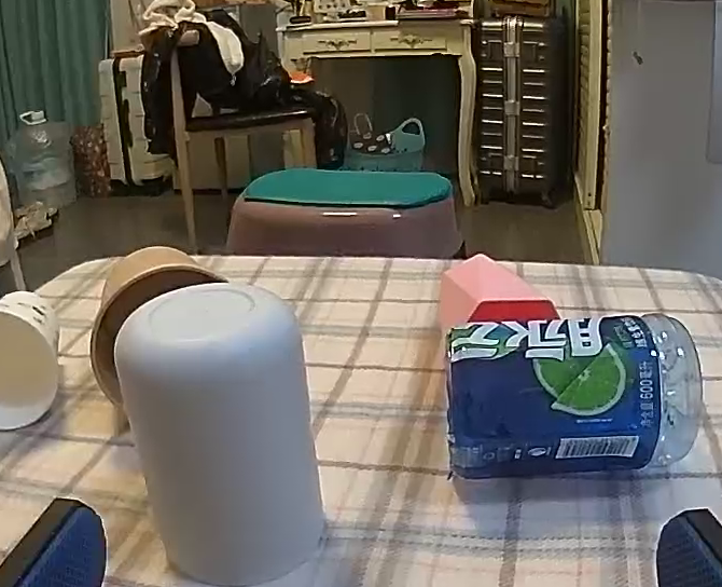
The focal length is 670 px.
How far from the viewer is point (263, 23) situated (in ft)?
8.870

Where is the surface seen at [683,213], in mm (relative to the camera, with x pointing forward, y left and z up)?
(1229, -652, 167)

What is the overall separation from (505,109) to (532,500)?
7.300 ft

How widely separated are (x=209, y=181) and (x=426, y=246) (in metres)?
1.893

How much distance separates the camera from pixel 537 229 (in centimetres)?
223.1

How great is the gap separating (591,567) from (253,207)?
77.4 centimetres

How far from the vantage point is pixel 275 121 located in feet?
6.250

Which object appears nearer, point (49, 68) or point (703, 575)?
point (703, 575)

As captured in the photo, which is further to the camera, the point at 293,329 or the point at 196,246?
the point at 196,246

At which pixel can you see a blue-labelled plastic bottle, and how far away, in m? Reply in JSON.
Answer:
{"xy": [564, 396], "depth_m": 0.258}

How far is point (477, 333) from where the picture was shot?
11.02 inches

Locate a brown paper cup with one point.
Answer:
(138,299)

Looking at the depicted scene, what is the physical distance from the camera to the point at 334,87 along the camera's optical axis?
8.710ft

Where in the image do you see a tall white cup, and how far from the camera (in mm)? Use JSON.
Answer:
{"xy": [224, 434], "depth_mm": 214}

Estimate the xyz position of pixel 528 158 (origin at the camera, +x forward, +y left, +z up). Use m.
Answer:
(2.385, -0.620, 0.506)

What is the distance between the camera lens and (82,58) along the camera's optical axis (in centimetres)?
319.4

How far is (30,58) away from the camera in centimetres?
328.0

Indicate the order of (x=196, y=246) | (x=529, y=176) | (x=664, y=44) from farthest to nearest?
(x=529, y=176) > (x=196, y=246) > (x=664, y=44)

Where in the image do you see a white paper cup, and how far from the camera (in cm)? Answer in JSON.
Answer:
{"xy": [3, 358], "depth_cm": 33.3}

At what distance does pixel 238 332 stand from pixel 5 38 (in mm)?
3963

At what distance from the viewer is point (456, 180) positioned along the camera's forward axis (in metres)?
2.612

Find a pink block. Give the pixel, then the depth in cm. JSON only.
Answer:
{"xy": [488, 294], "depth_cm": 33.0}
